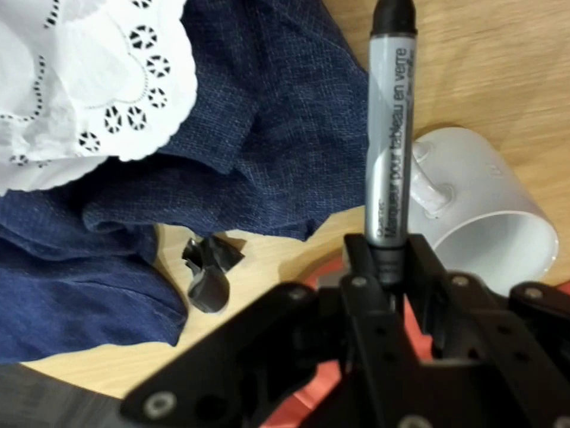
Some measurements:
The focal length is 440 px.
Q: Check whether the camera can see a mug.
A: yes
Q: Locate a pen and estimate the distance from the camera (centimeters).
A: (391, 137), 14.4cm
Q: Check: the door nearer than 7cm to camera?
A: door not found
